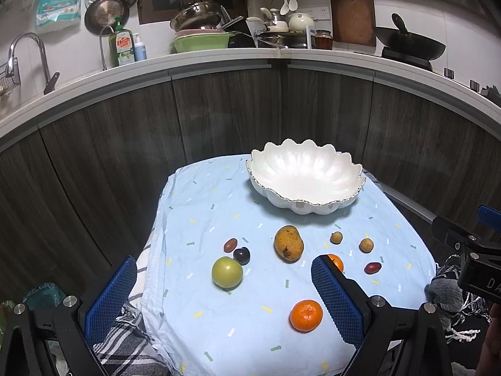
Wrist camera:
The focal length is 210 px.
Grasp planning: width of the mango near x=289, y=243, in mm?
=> About 49mm.
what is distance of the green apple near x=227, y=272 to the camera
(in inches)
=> Close to 11.6in.
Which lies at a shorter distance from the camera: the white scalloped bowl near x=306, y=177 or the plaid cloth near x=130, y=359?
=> The plaid cloth is closer to the camera.
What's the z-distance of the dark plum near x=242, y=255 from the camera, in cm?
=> 34.2cm or so.
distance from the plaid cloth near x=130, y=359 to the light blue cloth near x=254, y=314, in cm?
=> Around 18.4cm.
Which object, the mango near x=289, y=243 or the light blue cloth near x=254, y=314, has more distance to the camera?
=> That's the mango.
